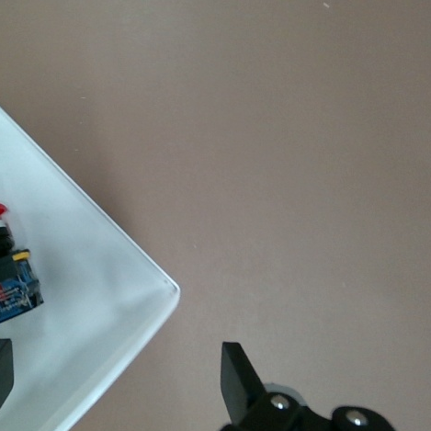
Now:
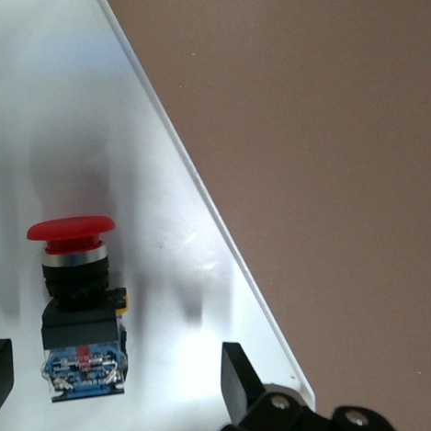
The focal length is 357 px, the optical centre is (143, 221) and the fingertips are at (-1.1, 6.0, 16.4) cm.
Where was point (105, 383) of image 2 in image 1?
[17, 306]
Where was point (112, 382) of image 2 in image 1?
[22, 304]
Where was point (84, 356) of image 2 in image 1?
out of view
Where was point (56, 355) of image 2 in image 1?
out of view
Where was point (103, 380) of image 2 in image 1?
[15, 304]
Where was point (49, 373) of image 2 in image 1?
out of view
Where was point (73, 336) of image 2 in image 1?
out of view
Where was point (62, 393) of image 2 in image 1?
out of view
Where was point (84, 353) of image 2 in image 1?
out of view
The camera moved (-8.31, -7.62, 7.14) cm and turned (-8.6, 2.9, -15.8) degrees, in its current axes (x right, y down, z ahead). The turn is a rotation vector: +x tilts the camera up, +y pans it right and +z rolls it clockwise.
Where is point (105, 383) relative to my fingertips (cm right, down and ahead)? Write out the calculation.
Same point in image 1: (17, 306)
Lens distortion: small
Without the rotation = (17, 306) rotated by (8.6, -2.9, 15.8) degrees = (-12, 213)
Disparity in y = 213 - 383 = -170 px
Pixels from centre = 213 - 221 = -8 px
Depth = (focal length * move down - pixels from centre * move ahead) / disparity = (357 * (-7.62) - (-8) * 7.14) / (-170) = (-2720.34 - (-57.12)) / (-170) = -2663.22 / (-170) = 15.7 cm
Right of the camera = (x - centre x) * depth / focal length = (105 - 143) * 15.7 / 357 = -1.7 cm
Down from the camera = (y - centre y) * depth / focal length = (383 - 221) * 15.7 / 357 = 7.1 cm
Offset = (right, down, depth) - fingertips = (-1.7, 7.1, 15.7) - (-1.1, 6.0, 16.4) = (-0.6, 1.1, -0.7) cm
Between the fingers? maybe
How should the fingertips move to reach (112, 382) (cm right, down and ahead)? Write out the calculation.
Same point in image 1: (22, 304)
Lens distortion: small
Without the rotation = (22, 304) rotated by (8.6, -2.9, 15.8) degrees = (-7, 212)
Disparity in y = 212 - 382 = -170 px
Pixels from centre = 212 - 221 = -9 px
Depth = (focal length * move down - pixels from centre * move ahead) / disparity = (357 * (-7.62) - (-9) * 7.14) / (-170) = (-2720.34 - (-64.26)) / (-170) = -2656.08 / (-170) = 15.6 cm
Right of the camera = (x - centre x) * depth / focal length = (112 - 143) * 15.6 / 357 = -1.4 cm
Down from the camera = (y - centre y) * depth / focal length = (382 - 221) * 15.6 / 357 = 7.0 cm
Offset = (right, down, depth) - fingertips = (-1.4, 7.0, 15.6) - (-1.1, 6.0, 16.4) = (-0.3, 1.0, -0.8) cm
Between the fingers? maybe
